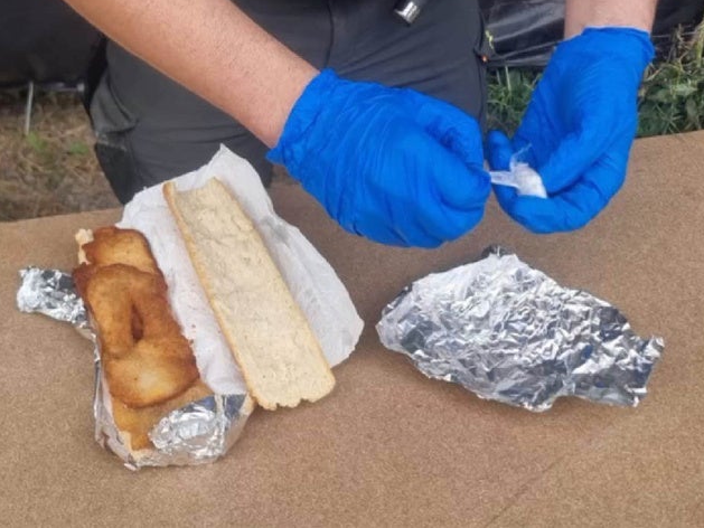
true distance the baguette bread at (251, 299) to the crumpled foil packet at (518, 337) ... 18.7cm
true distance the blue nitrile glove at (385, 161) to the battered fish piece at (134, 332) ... 22.0cm
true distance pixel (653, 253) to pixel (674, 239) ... 2.3cm
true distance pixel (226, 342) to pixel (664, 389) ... 30.1cm
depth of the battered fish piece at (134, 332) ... 91.3cm
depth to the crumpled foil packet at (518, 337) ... 90.0cm
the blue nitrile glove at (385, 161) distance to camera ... 83.4cm
